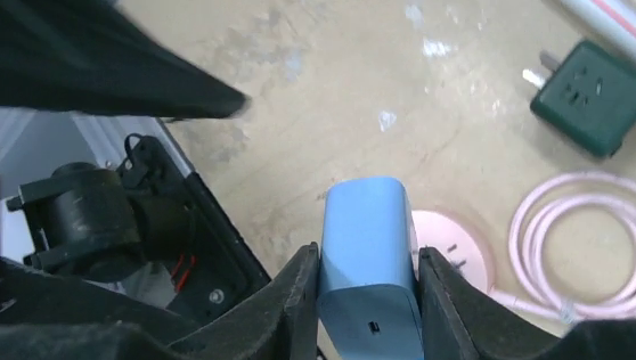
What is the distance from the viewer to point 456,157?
0.379m

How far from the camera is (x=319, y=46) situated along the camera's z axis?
445 millimetres

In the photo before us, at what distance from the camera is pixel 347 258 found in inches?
5.34

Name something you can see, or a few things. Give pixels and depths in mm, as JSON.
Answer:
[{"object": "light blue charger block", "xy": [371, 273], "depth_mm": 129}, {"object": "green adapter", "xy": [593, 97], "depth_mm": 279}]

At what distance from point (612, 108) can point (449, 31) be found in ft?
0.495

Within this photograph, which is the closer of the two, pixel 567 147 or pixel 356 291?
pixel 356 291

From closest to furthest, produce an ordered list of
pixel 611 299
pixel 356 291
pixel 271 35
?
pixel 356 291, pixel 611 299, pixel 271 35

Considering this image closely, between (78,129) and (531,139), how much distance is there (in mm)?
510

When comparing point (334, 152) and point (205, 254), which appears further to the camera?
point (205, 254)

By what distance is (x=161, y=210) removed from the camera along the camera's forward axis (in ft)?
1.551

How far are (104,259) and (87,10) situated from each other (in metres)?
0.298

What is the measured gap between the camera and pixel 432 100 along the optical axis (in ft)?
1.278

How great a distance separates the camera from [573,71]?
0.285 metres

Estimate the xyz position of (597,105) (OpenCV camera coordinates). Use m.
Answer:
(0.168, -0.045, 0.278)

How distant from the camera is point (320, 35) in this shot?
444 millimetres

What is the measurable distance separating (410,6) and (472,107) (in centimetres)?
10.2

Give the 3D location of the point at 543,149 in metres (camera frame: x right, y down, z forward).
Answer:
(0.165, -0.022, 0.345)

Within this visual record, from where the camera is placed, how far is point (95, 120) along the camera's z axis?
1.928 feet
